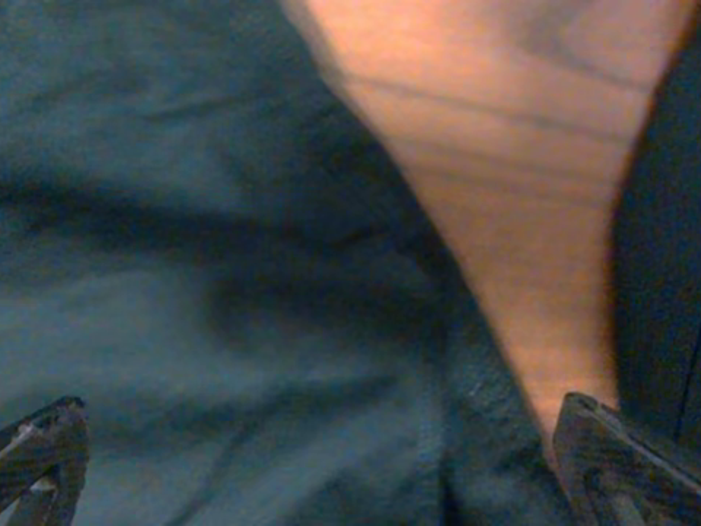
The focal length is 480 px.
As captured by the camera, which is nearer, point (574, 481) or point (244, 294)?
point (574, 481)

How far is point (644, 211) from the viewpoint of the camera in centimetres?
18.1

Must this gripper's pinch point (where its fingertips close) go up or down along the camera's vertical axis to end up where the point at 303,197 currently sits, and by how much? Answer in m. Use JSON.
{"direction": "up", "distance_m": 0.059}

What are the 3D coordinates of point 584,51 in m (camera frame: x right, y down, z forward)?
(0.091, -0.082, 0.189)

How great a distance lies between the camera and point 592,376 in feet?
0.584

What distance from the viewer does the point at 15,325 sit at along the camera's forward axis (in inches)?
6.89

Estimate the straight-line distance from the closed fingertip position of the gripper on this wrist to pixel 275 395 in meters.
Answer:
0.084

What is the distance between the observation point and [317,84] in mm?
186

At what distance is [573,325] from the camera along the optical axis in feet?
0.589

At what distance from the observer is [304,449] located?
0.568 feet

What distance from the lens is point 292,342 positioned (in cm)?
17.7

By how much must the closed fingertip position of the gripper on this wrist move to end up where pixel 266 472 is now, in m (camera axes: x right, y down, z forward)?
(-0.024, 0.043, 0.078)

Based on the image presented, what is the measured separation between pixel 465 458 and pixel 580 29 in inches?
6.67

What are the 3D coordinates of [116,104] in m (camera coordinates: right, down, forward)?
(-0.094, -0.064, 0.183)

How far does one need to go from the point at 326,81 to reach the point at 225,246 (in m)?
0.076

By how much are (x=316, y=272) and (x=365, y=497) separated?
3.30 inches

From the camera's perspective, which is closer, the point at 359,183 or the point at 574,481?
the point at 574,481

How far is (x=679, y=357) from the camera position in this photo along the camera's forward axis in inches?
6.72

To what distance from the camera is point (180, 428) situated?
0.173 metres

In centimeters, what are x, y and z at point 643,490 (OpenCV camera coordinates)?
(4.4, 3.4, 7.4)

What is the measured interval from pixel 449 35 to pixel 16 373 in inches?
8.42

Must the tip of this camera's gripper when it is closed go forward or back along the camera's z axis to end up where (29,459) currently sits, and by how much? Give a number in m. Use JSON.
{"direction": "back", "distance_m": 0.022}

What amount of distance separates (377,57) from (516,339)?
0.120 m

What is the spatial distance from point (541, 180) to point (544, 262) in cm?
3.1
